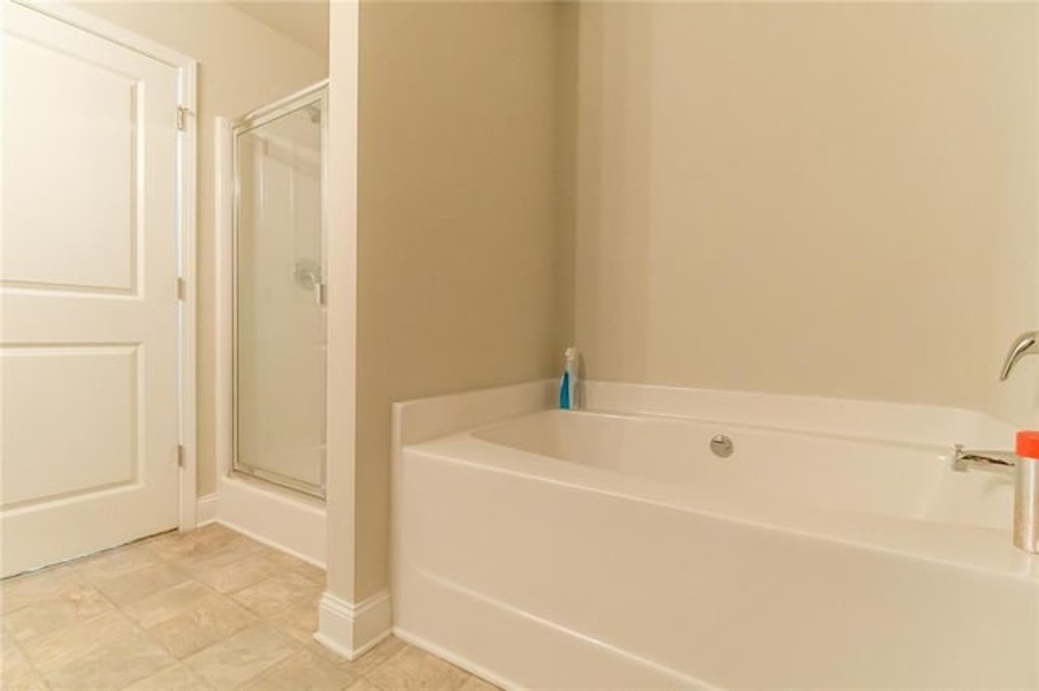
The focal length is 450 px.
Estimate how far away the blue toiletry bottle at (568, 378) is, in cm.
174.6
